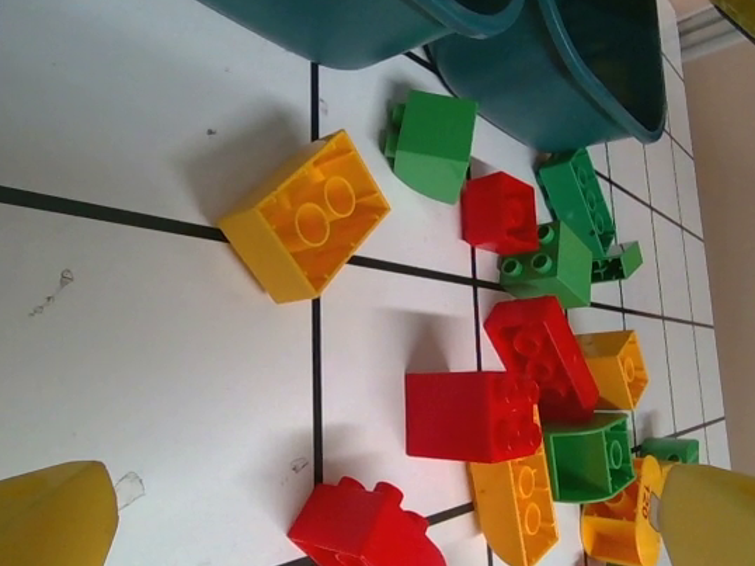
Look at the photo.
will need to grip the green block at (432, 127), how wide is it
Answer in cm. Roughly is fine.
Approximately 4 cm.

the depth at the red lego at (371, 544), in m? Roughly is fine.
Roughly 0.15 m.

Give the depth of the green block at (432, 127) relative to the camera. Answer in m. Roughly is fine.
Around 0.22 m.

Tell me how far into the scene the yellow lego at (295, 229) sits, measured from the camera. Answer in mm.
About 160 mm from the camera.

